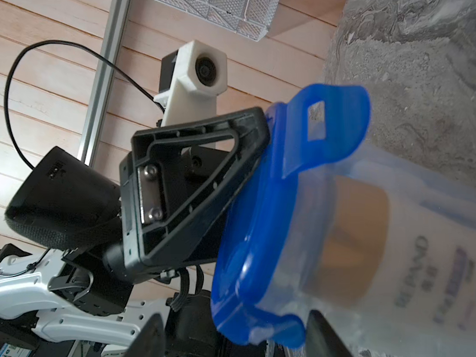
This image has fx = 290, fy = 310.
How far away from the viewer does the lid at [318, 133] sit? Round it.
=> 9 cm.
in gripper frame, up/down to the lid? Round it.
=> Up: 6 cm.
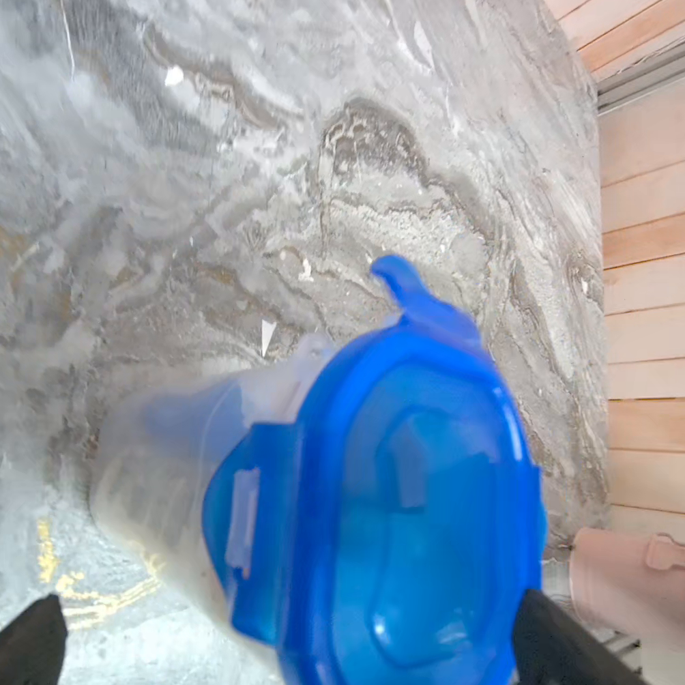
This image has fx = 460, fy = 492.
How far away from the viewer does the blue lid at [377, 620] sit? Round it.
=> 9 cm.
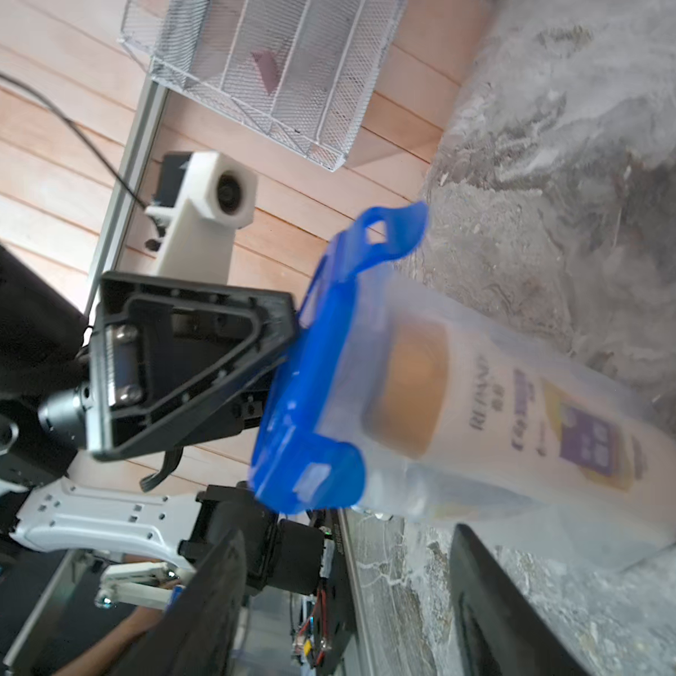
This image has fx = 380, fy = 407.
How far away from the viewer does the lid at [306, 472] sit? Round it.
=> 10 cm.
